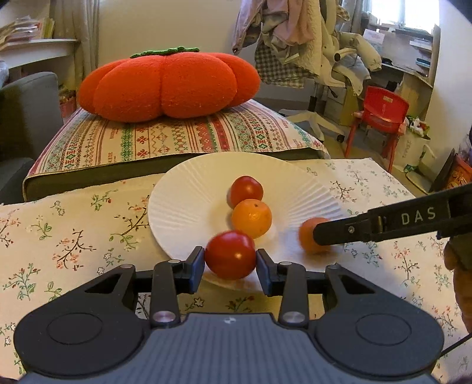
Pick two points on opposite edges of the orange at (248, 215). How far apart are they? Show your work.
Actual size ≈ 4.2 cm
Edge pixels: (234, 208), (270, 226)
Size in the image = sqrt((270 - 234)^2 + (226 - 208)^2) = 40 px
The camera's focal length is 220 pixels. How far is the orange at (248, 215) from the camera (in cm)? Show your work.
Distance = focal length * actual size / size in the image = 220 * 4.2 / 40 = 23.1 cm
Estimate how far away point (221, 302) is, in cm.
17.7
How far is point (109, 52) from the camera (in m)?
1.271
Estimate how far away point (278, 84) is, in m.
1.121
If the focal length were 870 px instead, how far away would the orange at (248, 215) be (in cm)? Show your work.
Distance = focal length * actual size / size in the image = 870 * 4.2 / 40 = 91.3 cm
